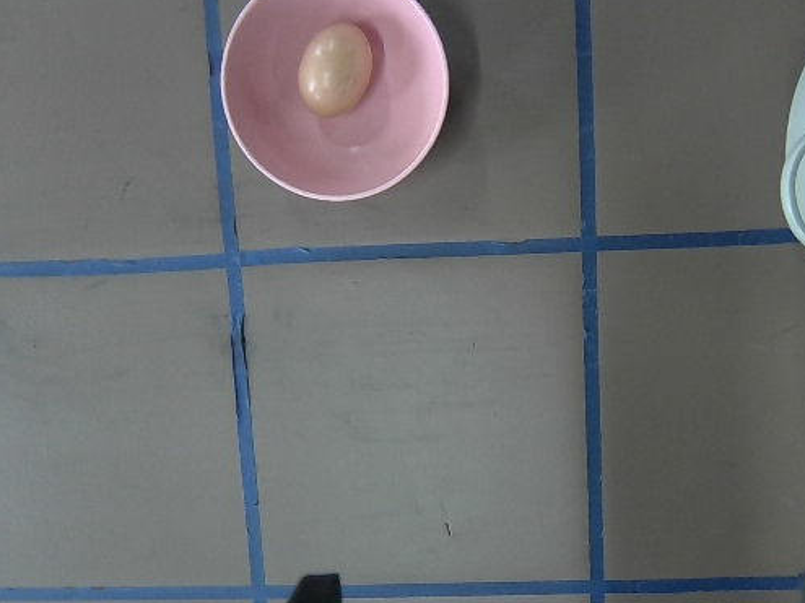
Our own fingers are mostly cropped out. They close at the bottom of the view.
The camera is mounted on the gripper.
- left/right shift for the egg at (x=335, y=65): 4.6 in left
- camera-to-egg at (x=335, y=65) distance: 18.0 in
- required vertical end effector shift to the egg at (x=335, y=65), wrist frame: 7.1 in up
